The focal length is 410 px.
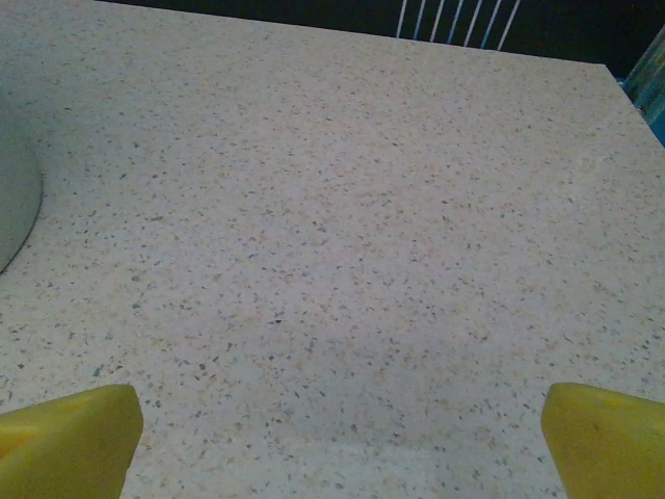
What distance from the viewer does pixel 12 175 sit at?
0.220m

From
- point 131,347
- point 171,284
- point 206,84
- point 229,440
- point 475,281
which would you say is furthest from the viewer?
point 206,84

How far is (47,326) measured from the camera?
19.9 centimetres

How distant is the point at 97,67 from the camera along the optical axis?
13.43 inches

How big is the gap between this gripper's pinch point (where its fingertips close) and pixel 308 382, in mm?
107

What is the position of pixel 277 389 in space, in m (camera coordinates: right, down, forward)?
(-0.027, 0.064, 0.192)

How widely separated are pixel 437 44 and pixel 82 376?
43.2 centimetres

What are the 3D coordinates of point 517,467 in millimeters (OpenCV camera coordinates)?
(83, 96, 181)

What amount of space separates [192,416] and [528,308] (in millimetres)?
188

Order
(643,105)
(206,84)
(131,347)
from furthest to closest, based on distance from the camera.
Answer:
(643,105)
(206,84)
(131,347)

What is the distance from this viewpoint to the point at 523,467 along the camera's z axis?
181mm

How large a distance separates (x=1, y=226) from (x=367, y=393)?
0.207 metres

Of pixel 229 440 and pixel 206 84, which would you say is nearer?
pixel 229 440

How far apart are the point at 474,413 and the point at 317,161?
192mm

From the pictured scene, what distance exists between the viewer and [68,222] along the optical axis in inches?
9.40

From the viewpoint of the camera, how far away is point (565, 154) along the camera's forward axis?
0.330 m

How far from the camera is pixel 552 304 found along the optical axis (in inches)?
9.35

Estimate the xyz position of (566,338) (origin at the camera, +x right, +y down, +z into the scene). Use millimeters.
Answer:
(130, 47, 225)

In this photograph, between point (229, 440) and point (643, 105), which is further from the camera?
point (643, 105)

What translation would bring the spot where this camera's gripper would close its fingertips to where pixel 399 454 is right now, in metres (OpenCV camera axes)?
(0.028, 0.055, 0.087)

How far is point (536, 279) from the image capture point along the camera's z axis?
248 mm

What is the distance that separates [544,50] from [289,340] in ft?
1.397

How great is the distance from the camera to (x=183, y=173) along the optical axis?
0.274 metres

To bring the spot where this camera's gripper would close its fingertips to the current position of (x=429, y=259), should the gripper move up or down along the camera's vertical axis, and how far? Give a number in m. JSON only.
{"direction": "up", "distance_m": 0.031}

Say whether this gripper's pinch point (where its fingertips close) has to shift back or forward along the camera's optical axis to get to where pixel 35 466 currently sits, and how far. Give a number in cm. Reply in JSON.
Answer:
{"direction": "back", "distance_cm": 3.0}

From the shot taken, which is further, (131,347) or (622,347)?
(622,347)

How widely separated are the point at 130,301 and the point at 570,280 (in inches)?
10.09
